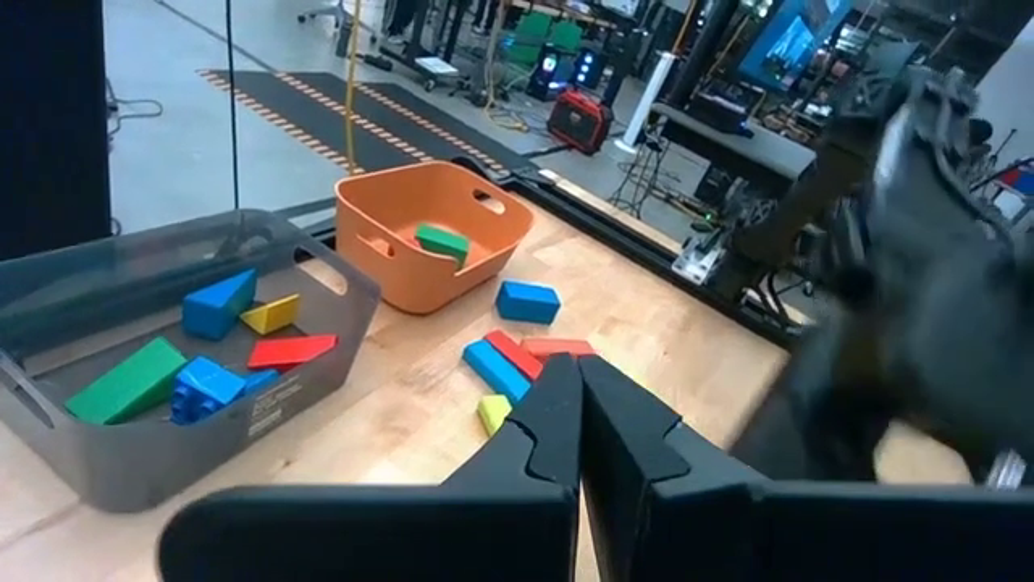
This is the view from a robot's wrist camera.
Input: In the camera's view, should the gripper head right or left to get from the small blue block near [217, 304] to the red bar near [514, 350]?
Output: right
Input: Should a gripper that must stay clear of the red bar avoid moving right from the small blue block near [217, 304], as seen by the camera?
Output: yes
